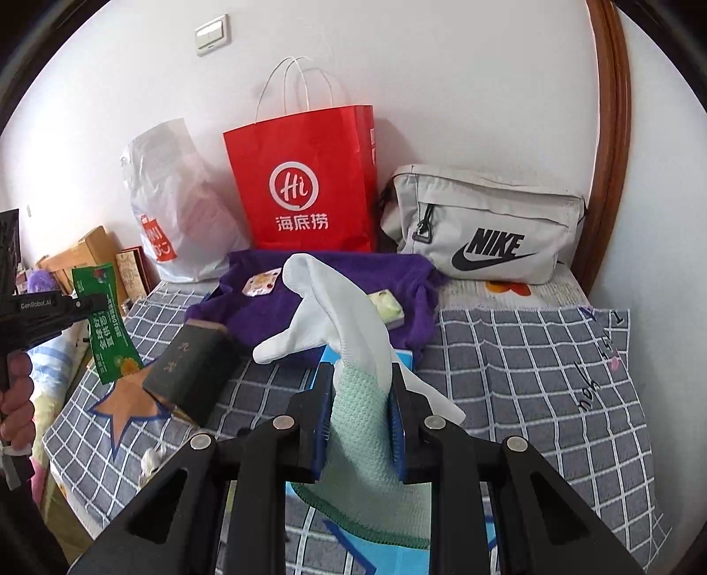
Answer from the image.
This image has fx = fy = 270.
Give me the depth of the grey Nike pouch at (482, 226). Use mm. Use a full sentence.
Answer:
Looking through the camera, the grey Nike pouch at (482, 226) is about 368 millimeters away.
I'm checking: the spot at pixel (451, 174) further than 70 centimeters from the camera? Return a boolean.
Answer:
False
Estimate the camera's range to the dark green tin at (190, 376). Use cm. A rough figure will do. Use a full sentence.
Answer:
The dark green tin at (190, 376) appears at a camera distance of 25 centimeters.
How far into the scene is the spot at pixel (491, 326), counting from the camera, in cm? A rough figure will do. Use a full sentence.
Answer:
From the viewpoint of this photo, the spot at pixel (491, 326) is 35 centimeters away.
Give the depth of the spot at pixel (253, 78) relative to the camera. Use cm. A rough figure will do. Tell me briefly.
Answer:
The depth of the spot at pixel (253, 78) is 37 centimeters.
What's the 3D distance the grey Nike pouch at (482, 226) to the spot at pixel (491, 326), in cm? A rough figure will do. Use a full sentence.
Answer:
Between the grey Nike pouch at (482, 226) and the spot at pixel (491, 326), the distance is 15 centimeters.
